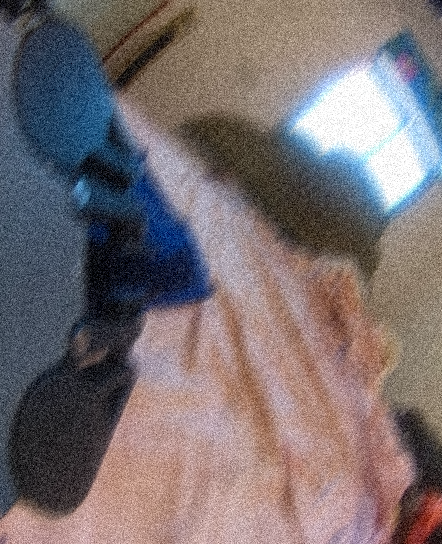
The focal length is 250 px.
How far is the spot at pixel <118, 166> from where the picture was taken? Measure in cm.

7.2

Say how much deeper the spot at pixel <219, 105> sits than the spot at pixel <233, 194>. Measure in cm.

18.2

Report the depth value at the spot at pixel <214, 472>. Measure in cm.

14.1

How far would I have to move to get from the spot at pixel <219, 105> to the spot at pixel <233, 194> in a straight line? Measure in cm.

67.9

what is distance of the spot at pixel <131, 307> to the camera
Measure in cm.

9.2

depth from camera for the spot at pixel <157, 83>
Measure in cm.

122.1

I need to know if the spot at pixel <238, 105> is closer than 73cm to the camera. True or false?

false

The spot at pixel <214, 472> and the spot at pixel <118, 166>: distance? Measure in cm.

19.7

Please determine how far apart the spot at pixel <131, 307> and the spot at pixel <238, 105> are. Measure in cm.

158.4

